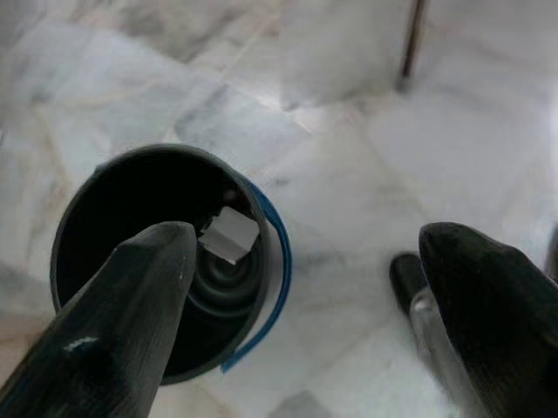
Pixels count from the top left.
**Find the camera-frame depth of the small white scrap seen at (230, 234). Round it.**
Roughly 0.70 meters from the viewpoint.

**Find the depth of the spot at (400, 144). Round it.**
Roughly 0.69 meters from the viewpoint.

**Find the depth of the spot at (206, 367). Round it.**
Roughly 0.42 meters from the viewpoint.

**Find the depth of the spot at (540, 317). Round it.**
Roughly 0.06 meters from the viewpoint.

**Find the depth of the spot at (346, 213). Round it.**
Roughly 0.69 meters from the viewpoint.

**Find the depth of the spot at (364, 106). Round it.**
Roughly 0.71 meters from the viewpoint.

